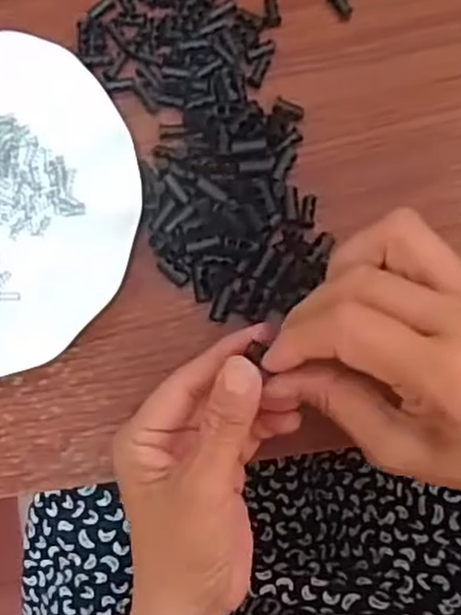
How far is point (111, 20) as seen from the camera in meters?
0.423

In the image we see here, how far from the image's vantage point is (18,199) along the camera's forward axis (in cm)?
40.1

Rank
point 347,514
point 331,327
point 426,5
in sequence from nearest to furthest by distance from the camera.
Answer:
point 331,327, point 426,5, point 347,514

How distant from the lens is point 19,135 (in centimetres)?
40.9

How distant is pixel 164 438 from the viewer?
32.1cm

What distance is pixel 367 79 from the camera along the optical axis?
16.45 inches

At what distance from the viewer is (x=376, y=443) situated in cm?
29.2

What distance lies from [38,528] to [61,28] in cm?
31.2

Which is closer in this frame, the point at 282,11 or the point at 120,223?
the point at 120,223

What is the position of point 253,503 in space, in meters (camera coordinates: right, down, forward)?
(0.019, 0.160, 0.574)

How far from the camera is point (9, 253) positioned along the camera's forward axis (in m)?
0.397

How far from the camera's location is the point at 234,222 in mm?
390

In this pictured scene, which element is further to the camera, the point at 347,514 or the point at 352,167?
the point at 347,514

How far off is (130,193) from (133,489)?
0.158m

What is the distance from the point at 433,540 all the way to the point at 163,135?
0.305 m

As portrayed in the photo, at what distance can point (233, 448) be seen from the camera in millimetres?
301

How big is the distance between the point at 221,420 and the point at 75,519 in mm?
206

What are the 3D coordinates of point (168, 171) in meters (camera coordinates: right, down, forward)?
(-0.035, -0.072, 0.399)

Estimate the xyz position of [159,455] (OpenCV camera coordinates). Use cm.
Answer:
(-3.2, 6.7, 31.8)

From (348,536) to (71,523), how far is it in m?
0.199

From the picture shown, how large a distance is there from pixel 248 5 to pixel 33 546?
361 mm

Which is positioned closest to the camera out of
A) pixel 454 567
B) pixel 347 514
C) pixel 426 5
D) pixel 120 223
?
pixel 120 223

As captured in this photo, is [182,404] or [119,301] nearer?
[182,404]
